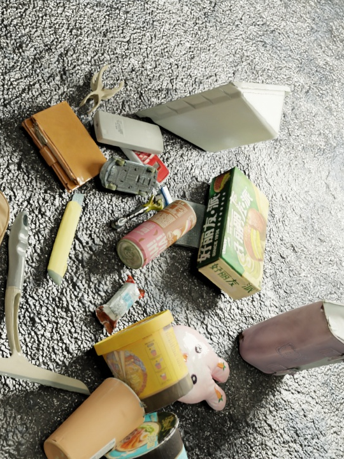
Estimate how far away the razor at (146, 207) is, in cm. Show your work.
Edges: (113, 229), (169, 191)
True span parallel to the image plane ≈ 11.4 cm
Apparent span = sqrt((169 - 113)^2 + (229 - 191)^2) = 68 px
Focal length ≈ 580 px
Depth = focal length * true span / apparent span = 580 * 11.4 / 68 = 97.2 cm
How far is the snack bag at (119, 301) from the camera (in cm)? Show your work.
Edges: (136, 285), (101, 323)
True span parallel to the image plane ≈ 7.9 cm
Apparent span = sqrt((136 - 101)^2 + (323 - 285)^2) = 52 px
Depth = focal length * true span / apparent span = 580 * 7.9 / 52 = 88.1 cm
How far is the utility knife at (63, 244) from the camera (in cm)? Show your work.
Edges: (76, 193), (53, 281)
True span parallel to the image plane ≈ 13.8 cm
Apparent span = sqrt((76 - 53)^2 + (281 - 193)^2) = 91 px
Depth = focal length * true span / apparent span = 580 * 13.8 / 91 = 88.0 cm
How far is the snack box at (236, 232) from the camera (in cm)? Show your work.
Edges: (239, 169), (225, 293)
True span parallel to the image plane ≈ 23.4 cm
Apparent span = sqrt((239 - 225)^2 + (293 - 169)^2) = 125 px
Depth = focal length * true span / apparent span = 580 * 23.4 / 125 = 108.6 cm
